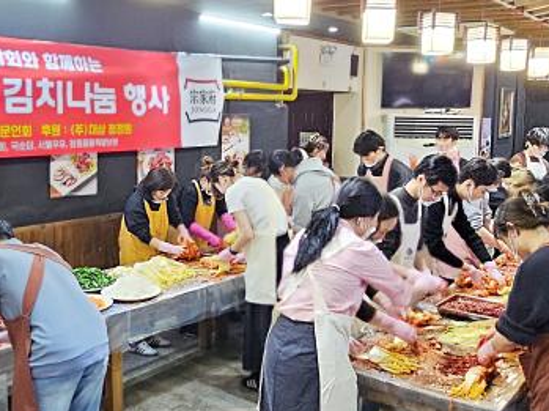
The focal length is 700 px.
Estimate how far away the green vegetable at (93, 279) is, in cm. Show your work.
Edge pixels: (76, 278), (115, 278)
Physical size ≈ 25.8 cm
Size in pixels = 115 − 76 = 39 px
Distance = focal length × physical size / size in pixels = 700 × 25.8 / 39 = 463.1 cm
